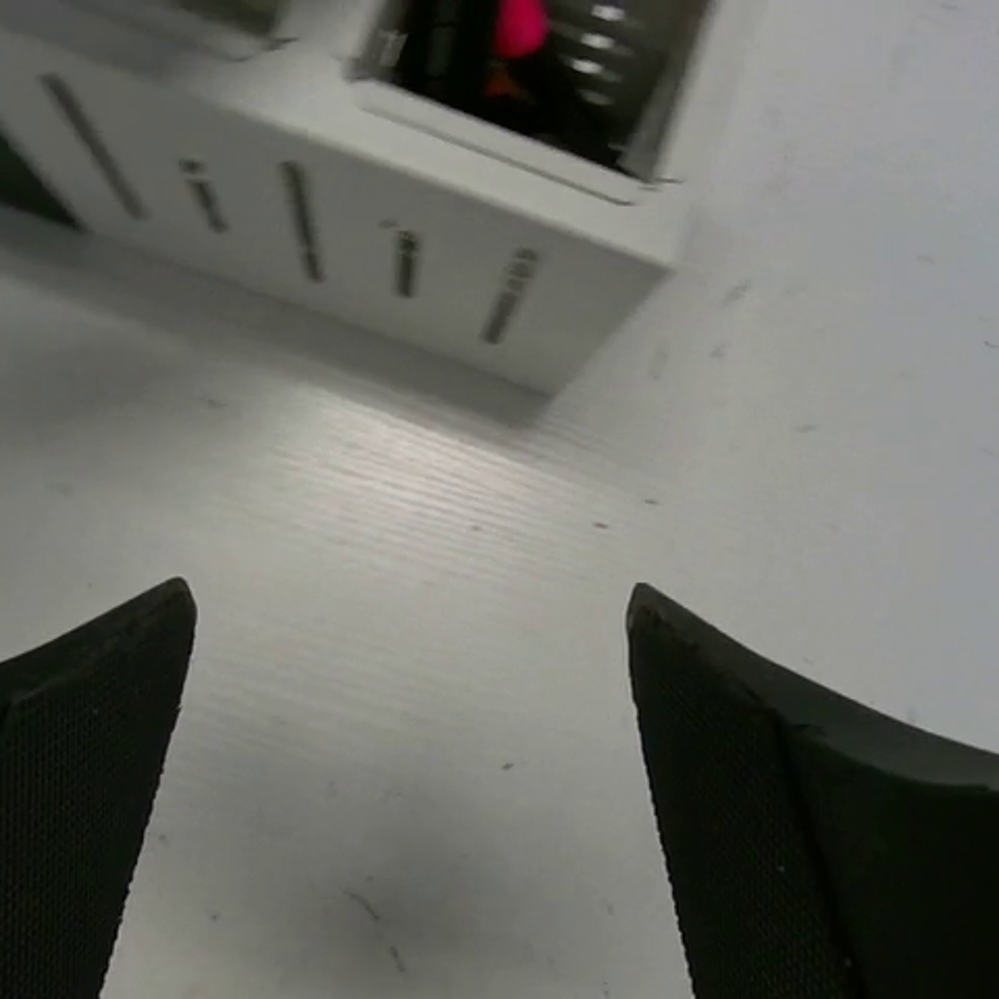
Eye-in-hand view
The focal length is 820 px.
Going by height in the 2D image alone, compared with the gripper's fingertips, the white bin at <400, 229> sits higher.
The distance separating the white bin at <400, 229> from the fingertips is 11cm.
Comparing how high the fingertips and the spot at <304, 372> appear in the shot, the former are lower.
